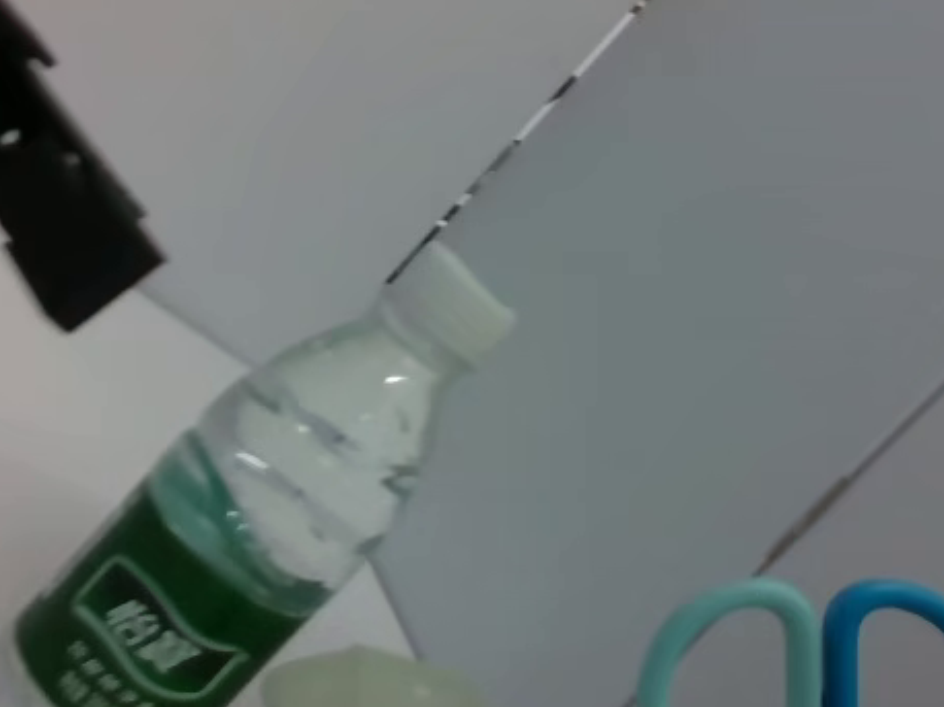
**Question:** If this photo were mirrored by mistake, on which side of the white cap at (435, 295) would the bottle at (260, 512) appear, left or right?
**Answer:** Right.

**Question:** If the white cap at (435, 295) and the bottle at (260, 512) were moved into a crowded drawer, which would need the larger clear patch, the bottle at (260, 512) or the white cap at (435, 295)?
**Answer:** The bottle.

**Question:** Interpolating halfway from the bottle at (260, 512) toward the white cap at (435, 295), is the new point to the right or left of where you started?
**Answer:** Right.

